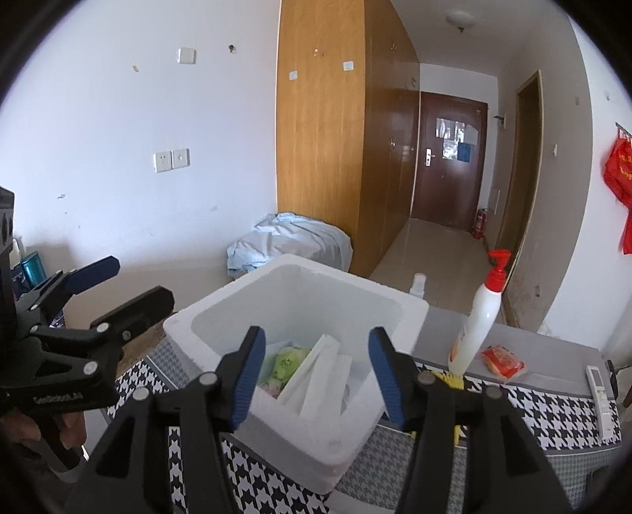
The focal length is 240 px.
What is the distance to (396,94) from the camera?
1572 millimetres

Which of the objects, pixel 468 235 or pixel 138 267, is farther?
pixel 468 235

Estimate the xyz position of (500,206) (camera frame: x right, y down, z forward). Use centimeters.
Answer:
(217.9, -73.2, 218.3)

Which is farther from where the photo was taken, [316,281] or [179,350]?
[316,281]

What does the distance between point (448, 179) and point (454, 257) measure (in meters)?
1.438

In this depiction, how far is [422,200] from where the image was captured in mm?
3394

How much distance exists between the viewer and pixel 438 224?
3424 millimetres

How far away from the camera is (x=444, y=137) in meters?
2.803

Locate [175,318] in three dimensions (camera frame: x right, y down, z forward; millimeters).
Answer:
(-123, 43, 183)

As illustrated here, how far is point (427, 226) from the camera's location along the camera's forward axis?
3299mm

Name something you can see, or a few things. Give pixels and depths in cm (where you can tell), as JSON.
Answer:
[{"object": "green soft packet", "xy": [286, 362], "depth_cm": 25.1}, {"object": "white remote", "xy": [600, 395]}, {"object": "crumpled blue sheet", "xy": [288, 245], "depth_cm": 128.2}, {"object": "red soft packet", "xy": [504, 361], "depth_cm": 28.9}, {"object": "white foam box", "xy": [300, 431], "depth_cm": 10.9}, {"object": "houndstooth cloth", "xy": [553, 415]}]

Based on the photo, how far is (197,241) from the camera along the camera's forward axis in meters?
1.135

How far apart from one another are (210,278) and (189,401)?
1.338 meters

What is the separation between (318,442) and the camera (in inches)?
4.09

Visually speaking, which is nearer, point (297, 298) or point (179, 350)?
point (179, 350)

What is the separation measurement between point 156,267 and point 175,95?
2.648 ft

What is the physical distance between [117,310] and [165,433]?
0.066 meters

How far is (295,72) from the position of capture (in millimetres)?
1126
